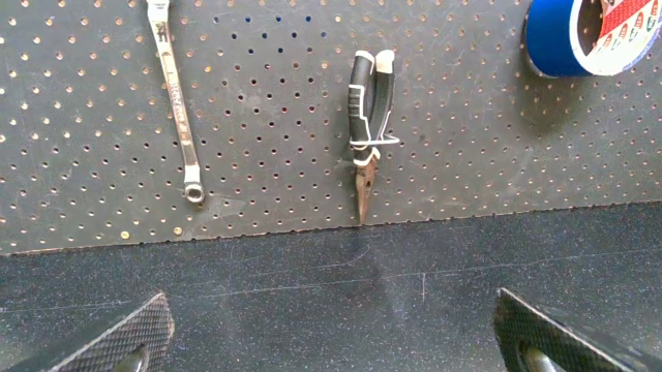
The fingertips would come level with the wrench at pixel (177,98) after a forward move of 21.4 cm.
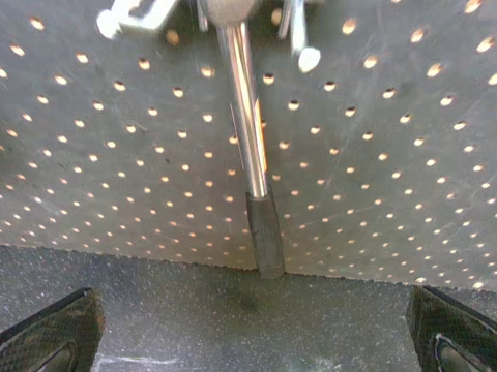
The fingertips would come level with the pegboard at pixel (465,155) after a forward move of 8.6 cm.
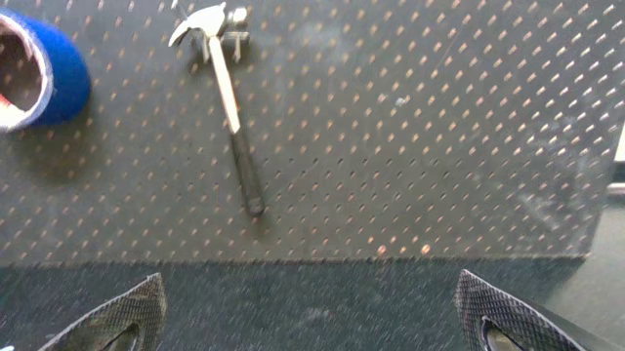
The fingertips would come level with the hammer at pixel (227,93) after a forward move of 22.0 cm.
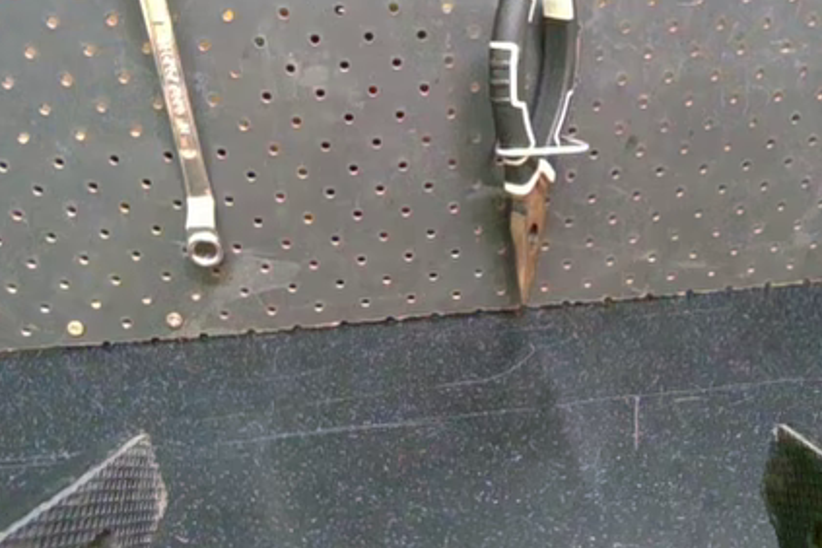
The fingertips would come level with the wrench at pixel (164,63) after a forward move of 21.2 cm.
